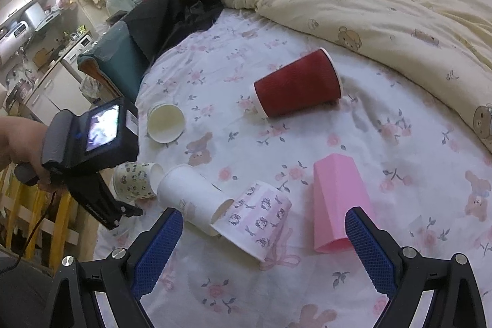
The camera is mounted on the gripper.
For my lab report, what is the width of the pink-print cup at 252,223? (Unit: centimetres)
It's about 5.7 centimetres across.
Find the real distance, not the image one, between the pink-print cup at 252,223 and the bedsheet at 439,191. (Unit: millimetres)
Around 228 millimetres, point to point.
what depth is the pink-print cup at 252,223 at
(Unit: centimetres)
I'd estimate 19.4 centimetres.
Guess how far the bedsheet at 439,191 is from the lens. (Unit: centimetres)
Somewhere near 18.6 centimetres.
